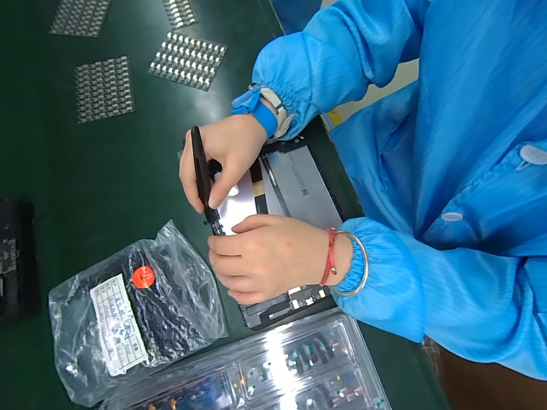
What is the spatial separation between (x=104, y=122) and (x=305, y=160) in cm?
29.2

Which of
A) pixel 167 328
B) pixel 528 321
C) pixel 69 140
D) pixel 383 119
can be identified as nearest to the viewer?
pixel 528 321

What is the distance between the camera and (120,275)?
272 mm

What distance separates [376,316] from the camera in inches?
8.45

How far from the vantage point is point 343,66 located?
0.266m

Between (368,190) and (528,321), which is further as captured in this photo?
(368,190)

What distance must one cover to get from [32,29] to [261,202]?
460mm

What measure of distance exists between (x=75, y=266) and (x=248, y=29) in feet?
1.369

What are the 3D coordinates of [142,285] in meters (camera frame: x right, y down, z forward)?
(-0.153, 0.094, 0.274)

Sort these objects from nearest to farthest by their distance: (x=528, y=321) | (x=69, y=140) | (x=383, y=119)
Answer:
(x=528, y=321)
(x=69, y=140)
(x=383, y=119)

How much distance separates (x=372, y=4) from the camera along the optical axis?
0.244m

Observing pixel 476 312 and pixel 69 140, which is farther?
pixel 69 140

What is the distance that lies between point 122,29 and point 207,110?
0.198 meters

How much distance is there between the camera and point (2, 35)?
362 mm

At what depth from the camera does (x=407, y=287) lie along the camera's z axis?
204 mm

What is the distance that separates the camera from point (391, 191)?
396mm

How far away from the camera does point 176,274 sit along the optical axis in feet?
0.921

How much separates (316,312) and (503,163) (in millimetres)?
227

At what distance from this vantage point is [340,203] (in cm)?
28.3

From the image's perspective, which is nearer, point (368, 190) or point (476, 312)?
point (476, 312)

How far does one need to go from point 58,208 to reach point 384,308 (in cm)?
41.9

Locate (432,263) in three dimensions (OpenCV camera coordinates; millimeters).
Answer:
(147, 54, 217)

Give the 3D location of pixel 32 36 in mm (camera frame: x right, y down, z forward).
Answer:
(-382, -266, 372)
